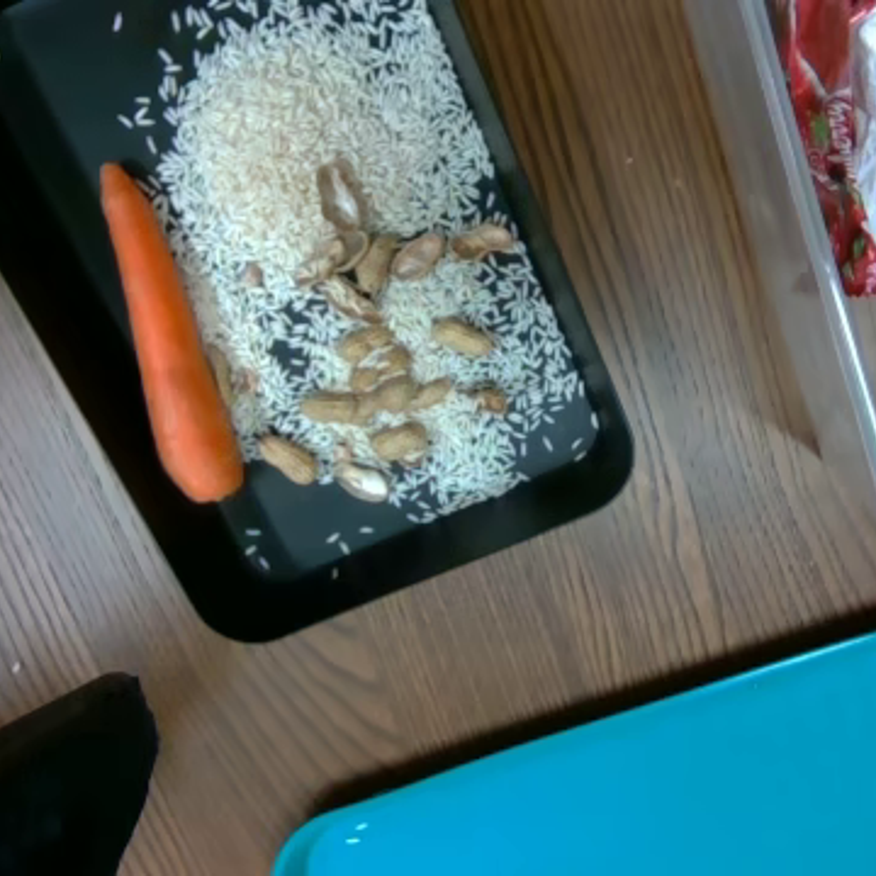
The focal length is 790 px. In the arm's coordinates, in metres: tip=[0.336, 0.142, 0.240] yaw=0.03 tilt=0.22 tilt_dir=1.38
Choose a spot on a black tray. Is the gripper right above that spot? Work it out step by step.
Black tray: at (18, 166)
Where the gripper would land: (501, 384)
Gap right in the image ≈ -0.186 m
Gap up in the image ≈ 0.085 m
Image right, in the arm's axes = (cos(yaw), sin(yaw)) = (cos(0.03), sin(0.03)) = (1.000, 0.030)
Image up, in the arm's axes = (-sin(yaw), cos(yaw)) = (-0.030, 1.000)
Move = gap right * image right + gap up * image up = -0.186 * (1.000, 0.030) + 0.085 * (-0.030, 1.000) = (-0.189, 0.079) m
Goal = tip + move = (0.336, 0.142) + (-0.189, 0.079) = (0.147, 0.221) m
Distance to move = sqrt((-0.189)^2 + 0.079^2) = 0.205 m
Lined up (within 0.02 m)? 0.205 >= 0.02, so no
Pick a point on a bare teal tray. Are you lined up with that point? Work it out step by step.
Bare teal tray: at (731, 779)
Where the gripper would land: (501, 384)
Gap right in the image ≈ 0.112 m
Gap up in the image ≈ -0.195 m
Image right, in the arm's axes = (cos(yaw), sin(yaw)) = (cos(0.03), sin(0.03)) = (1.000, 0.030)
Image up, in the arm's axes = (-sin(yaw), cos(yaw)) = (-0.030, 1.000)
Move = gap right * image right + gap up * image up = 0.112 * (1.000, 0.030) + (-0.195) * (-0.030, 1.000) = (0.118, -0.192) m
Goal = tip + move = (0.336, 0.142) + (0.118, -0.192) = (0.454, -0.050) m
Distance to move = sqrt(0.118^2 + (-0.192)^2) = 0.225 m
Lined up (within 0.02 m)? 0.225 >= 0.02, so no
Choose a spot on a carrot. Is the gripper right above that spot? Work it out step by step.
Carrot: at (191, 422)
Where the gripper would land: (501, 384)
Gap right in the image ≈ -0.121 m
Gap up in the image ≈ -0.012 m
Image right, in the arm's axes = (cos(yaw), sin(yaw)) = (cos(0.03), sin(0.03)) = (1.000, 0.030)
Image up, in the arm's axes = (-sin(yaw), cos(yaw)) = (-0.030, 1.000)
Move = gap right * image right + gap up * image up = -0.121 * (1.000, 0.030) + (-0.012) * (-0.030, 1.000) = (-0.121, -0.016) m
Goal = tip + move = (0.336, 0.142) + (-0.121, -0.016) = (0.215, 0.126) m
Distance to move = sqrt((-0.121)^2 + (-0.016)^2) = 0.122 m
Lined up (within 0.02 m)? 0.122 >= 0.02, so no
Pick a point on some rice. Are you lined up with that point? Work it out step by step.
Rice: at (324, 83)
Where the gripper would land: (501, 384)
Gap right in the image ≈ -0.067 m
Gap up in the image ≈ 0.115 m
Image right, in the arm's axes = (cos(yaw), sin(yaw)) = (cos(0.03), sin(0.03)) = (1.000, 0.030)
Image up, in the arm's axes = (-sin(yaw), cos(yaw)) = (-0.030, 1.000)
Move = gap right * image right + gap up * image up = -0.067 * (1.000, 0.030) + 0.115 * (-0.030, 1.000) = (-0.070, 0.113) m
Goal = tip + move = (0.336, 0.142) + (-0.070, 0.113) = (0.266, 0.255) m
Distance to move = sqrt((-0.070)^2 + 0.113^2) = 0.133 m
Lined up (within 0.02 m)? 0.133 >= 0.02, so no
